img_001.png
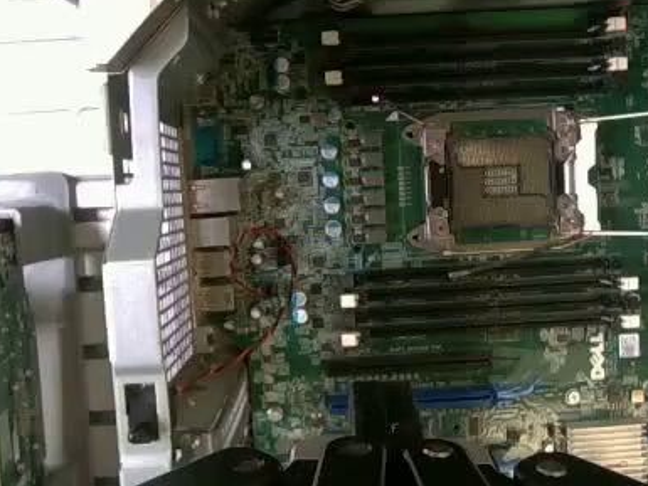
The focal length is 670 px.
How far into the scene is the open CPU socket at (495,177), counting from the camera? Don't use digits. thirty-five centimetres
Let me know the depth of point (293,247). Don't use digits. thirty-six centimetres
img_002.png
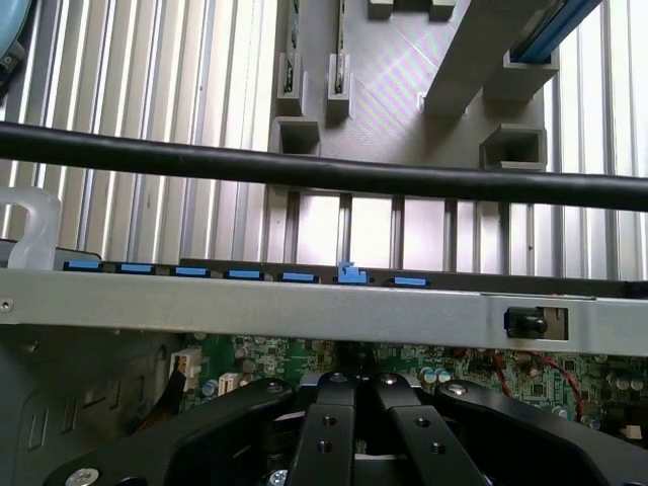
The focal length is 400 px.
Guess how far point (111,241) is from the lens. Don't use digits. thirty centimetres
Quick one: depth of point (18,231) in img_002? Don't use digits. thirty centimetres
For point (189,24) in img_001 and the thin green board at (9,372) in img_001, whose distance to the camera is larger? the thin green board at (9,372) in img_001
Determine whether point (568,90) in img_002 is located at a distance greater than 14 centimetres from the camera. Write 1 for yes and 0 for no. 1
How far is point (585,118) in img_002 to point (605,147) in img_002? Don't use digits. three centimetres
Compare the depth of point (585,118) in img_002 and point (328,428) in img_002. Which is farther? point (585,118) in img_002
